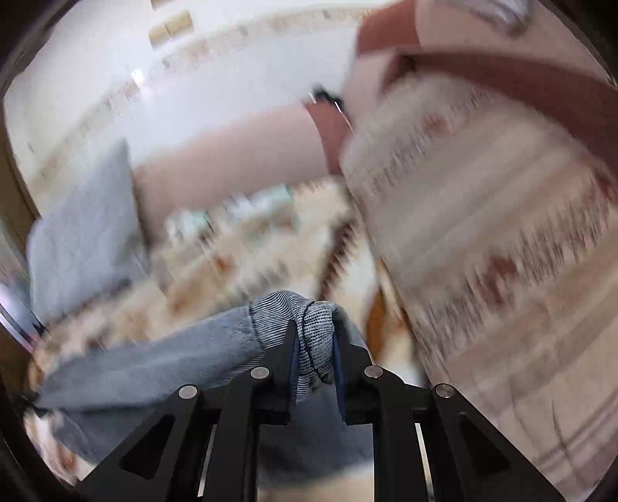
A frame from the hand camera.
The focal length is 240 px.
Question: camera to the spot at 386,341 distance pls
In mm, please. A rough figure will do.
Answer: Approx. 262 millimetres.

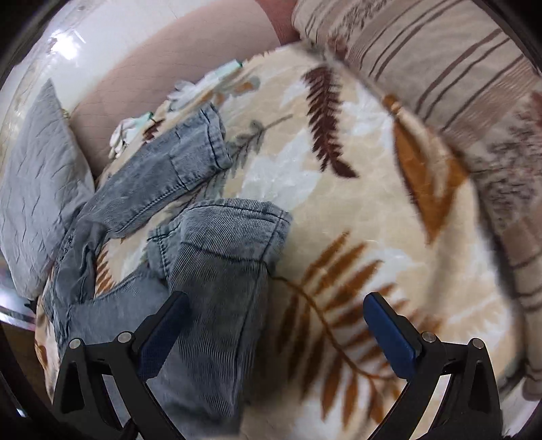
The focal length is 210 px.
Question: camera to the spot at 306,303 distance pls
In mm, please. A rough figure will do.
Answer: Approx. 147 millimetres.

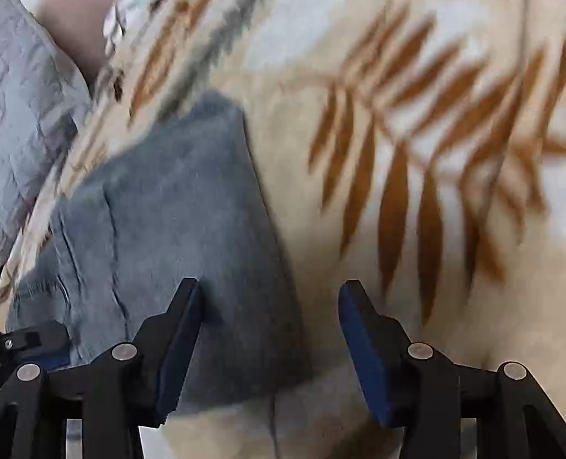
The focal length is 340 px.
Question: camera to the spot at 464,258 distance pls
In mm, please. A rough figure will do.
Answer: Approx. 109 millimetres.

